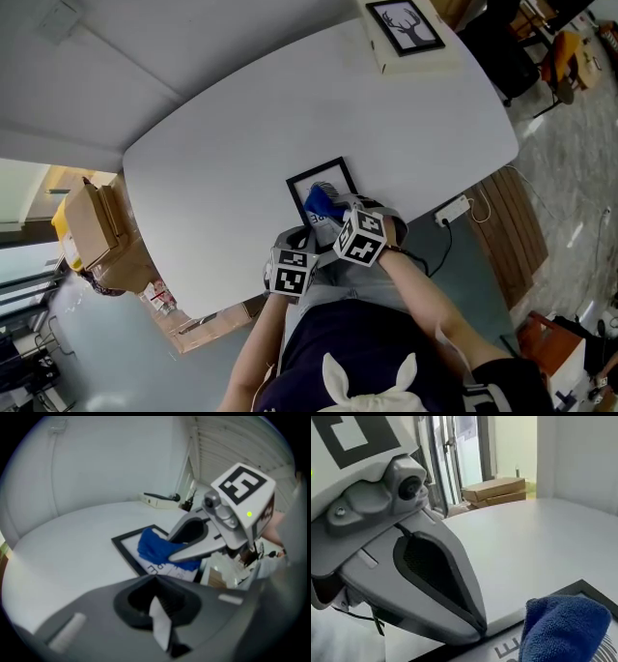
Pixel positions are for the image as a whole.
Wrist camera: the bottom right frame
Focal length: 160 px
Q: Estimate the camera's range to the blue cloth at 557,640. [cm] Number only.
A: 7.8
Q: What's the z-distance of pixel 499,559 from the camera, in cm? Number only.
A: 25.8
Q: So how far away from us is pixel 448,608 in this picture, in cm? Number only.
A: 11.1
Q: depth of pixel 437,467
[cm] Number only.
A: 274.8
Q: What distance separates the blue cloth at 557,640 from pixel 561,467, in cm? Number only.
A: 66.9
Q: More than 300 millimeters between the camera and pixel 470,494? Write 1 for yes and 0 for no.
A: 1
